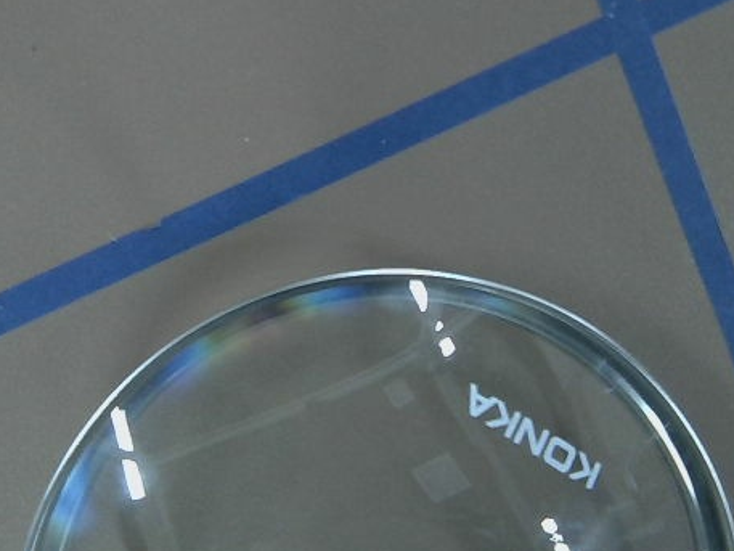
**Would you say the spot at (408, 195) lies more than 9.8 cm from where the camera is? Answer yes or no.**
yes

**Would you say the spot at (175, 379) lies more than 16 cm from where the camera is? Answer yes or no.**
yes

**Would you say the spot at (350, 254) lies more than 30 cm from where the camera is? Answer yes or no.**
no

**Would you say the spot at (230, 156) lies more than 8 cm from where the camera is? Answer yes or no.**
yes

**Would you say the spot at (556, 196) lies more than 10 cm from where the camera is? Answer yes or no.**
yes

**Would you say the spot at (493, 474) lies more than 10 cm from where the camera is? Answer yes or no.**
yes

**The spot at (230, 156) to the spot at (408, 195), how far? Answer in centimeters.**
5 cm

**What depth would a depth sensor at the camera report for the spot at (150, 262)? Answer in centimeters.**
20 cm

